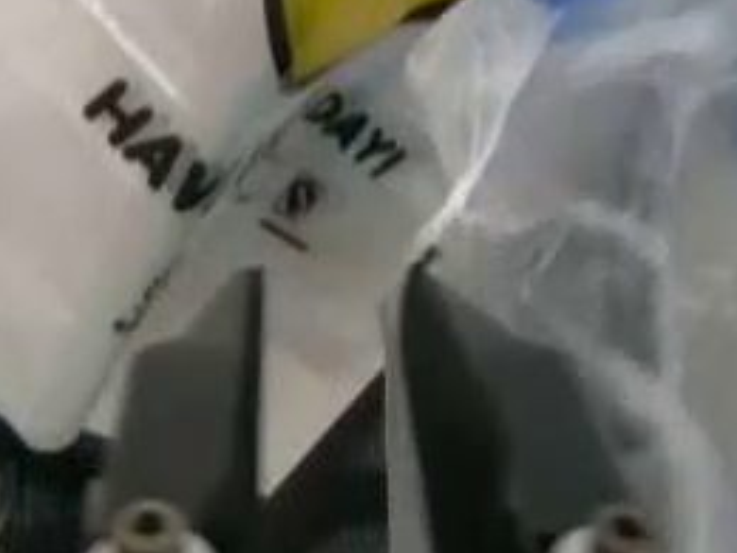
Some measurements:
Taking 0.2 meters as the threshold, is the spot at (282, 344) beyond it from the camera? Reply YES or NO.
YES.
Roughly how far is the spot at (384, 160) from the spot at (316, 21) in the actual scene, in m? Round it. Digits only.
0.15
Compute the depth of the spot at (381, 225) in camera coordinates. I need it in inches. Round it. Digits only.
17
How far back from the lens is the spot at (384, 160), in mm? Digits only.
413
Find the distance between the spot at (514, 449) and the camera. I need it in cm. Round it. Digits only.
10
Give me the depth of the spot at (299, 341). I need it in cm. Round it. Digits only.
48
